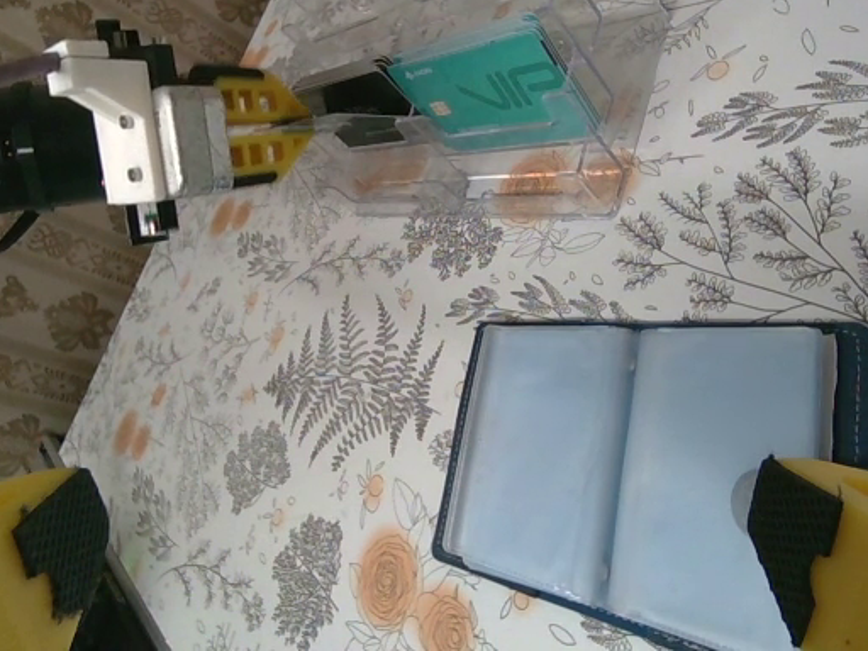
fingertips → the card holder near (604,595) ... 0.16 m
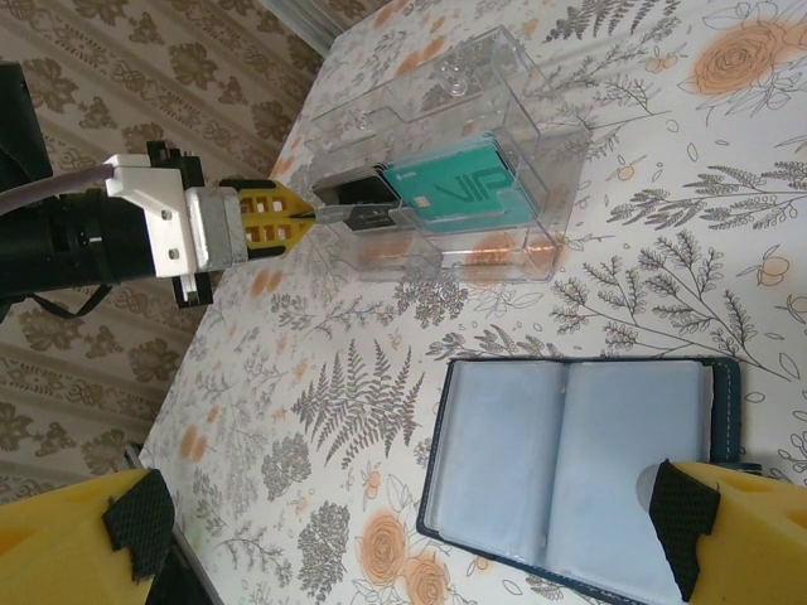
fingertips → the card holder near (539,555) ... 0.16 m
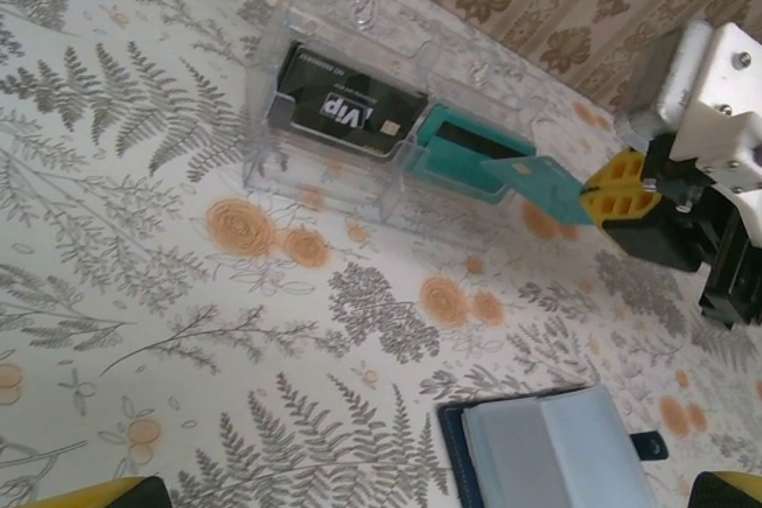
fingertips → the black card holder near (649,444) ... 0.35 m
